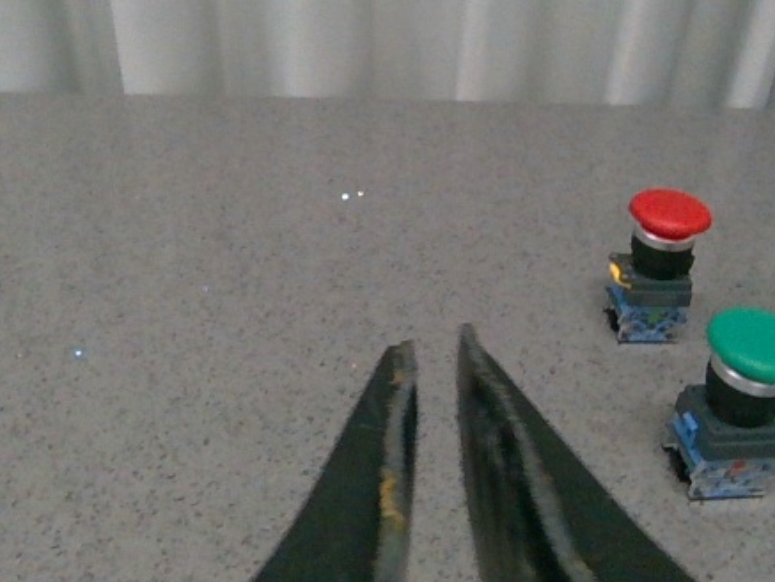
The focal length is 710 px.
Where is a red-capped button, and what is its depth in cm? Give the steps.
Location: (671, 215)
Edges: (632, 214), (710, 214)
Span in the image = 710 - 632 = 78 px
True span ≈ 3.7 cm
Depth = focal length · true span / span in the image = 710 · 3.7 / 78 = 33.7 cm
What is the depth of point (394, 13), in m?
0.638
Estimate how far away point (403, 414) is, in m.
0.080
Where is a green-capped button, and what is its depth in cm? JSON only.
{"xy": [767, 348], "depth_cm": 25.7}
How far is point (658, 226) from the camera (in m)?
0.334
